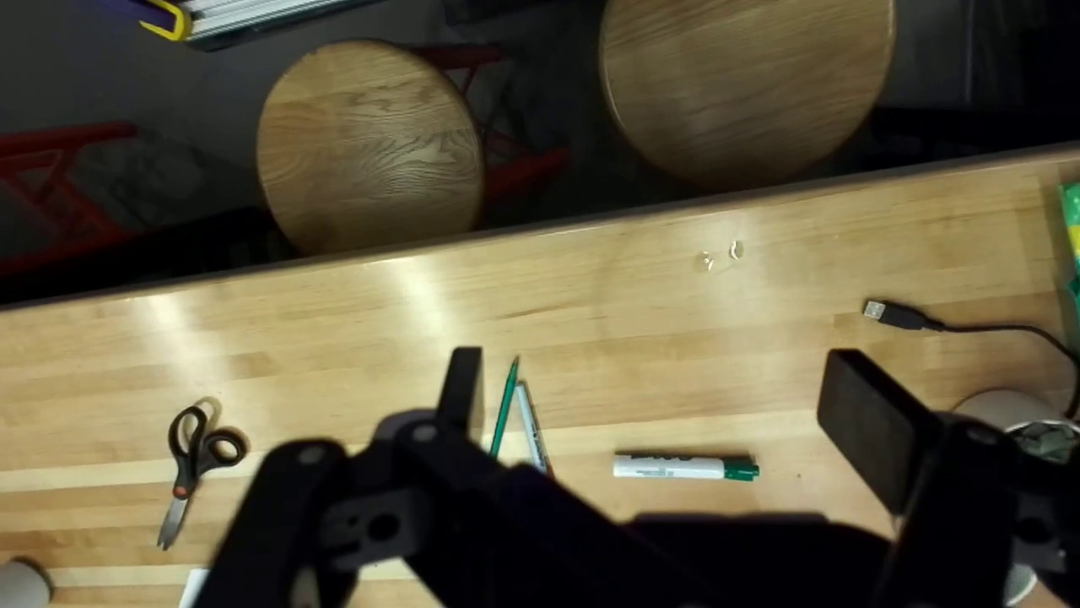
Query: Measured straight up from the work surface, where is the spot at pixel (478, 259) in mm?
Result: about 0 millimeters
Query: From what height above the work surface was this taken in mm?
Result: about 484 millimeters
